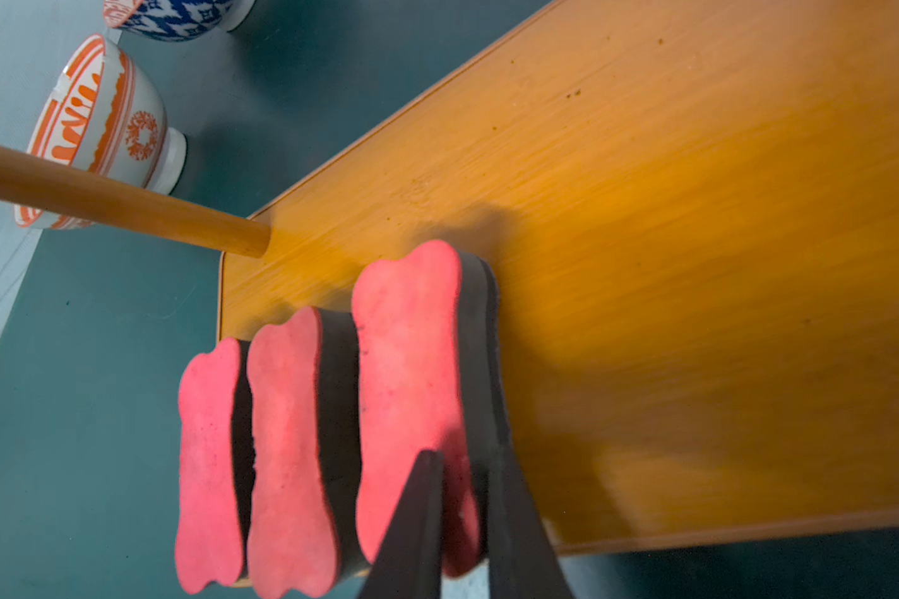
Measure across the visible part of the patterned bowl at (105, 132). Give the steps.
True span ≈ 9.2 cm
Opposite edges: (53, 89), (185, 142)
Apparent span = sqrt((185 - 53)^2 + (142 - 89)^2) = 142 px
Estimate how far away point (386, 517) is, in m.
0.095
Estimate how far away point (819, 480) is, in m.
0.076
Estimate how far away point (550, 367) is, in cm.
10.7
